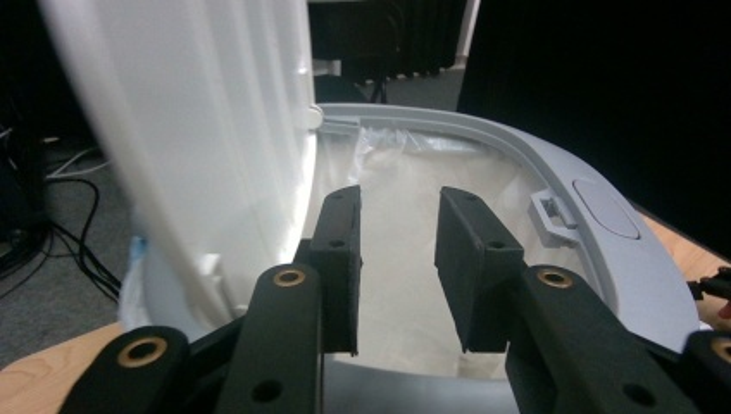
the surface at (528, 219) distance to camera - 0.201 metres
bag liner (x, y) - (406, 164)
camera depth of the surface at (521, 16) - 1.278 metres
